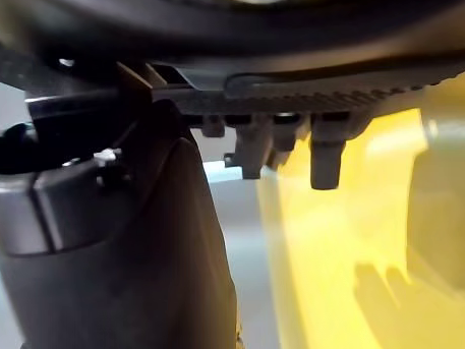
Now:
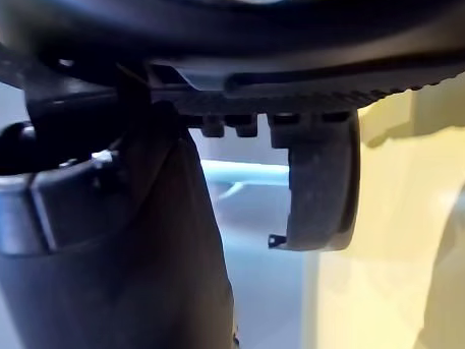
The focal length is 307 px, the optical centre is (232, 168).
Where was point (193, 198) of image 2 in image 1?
on the gripper
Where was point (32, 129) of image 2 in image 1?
on the gripper
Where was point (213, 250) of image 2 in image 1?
on the gripper
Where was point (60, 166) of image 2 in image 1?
on the gripper
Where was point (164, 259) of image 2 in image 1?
on the gripper
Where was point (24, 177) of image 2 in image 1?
on the gripper
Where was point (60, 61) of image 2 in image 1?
on the gripper
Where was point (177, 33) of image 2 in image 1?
on the gripper
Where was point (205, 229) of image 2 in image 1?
on the gripper
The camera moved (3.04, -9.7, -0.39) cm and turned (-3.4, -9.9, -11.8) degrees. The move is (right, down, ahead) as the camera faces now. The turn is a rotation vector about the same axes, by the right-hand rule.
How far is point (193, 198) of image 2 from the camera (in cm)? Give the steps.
Same point in image 1: it moves with the camera, so can't triangulate
Depth ~ 6.9 cm
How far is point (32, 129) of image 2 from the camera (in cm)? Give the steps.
Same point in image 1: it moves with the camera, so can't triangulate
Depth ~ 6.0 cm
